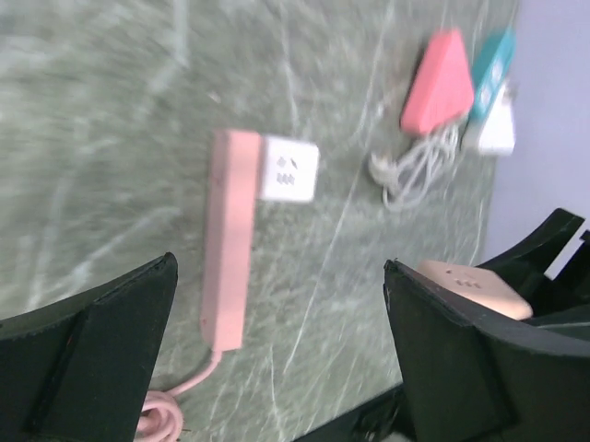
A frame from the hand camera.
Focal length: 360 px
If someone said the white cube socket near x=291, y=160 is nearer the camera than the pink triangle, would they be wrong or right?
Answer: right
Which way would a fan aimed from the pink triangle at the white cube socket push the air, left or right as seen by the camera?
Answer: left
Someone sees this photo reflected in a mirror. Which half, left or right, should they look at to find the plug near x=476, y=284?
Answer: left
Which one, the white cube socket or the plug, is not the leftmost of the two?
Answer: the plug
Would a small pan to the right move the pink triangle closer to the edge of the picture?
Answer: no
